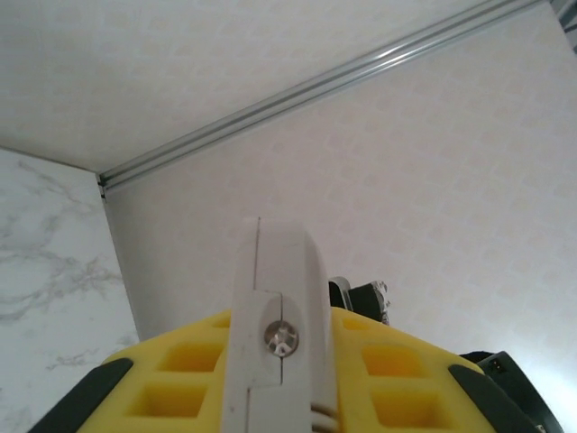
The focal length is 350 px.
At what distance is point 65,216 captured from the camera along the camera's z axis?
619 mm

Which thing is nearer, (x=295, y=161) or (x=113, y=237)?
(x=295, y=161)

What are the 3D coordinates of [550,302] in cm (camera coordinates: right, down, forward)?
(45.0, 15.0, 59.7)

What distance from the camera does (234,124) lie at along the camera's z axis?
73.0 centimetres

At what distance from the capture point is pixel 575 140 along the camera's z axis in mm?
613

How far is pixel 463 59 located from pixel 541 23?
0.472 ft

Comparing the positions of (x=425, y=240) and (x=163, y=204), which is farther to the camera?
(x=163, y=204)

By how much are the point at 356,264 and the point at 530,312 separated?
0.305 m

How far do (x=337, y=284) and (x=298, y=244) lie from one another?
15.2 centimetres

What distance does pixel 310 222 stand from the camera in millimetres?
697

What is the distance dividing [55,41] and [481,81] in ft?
2.231

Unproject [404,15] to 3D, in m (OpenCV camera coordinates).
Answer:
(0.196, -0.334, 0.587)

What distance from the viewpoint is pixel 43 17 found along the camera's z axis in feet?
1.214

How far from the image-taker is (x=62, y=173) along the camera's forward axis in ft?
2.132

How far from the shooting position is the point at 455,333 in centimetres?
62.3

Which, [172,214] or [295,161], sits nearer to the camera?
[295,161]

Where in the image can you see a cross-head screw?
(280, 337)

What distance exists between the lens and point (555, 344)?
58.9 cm
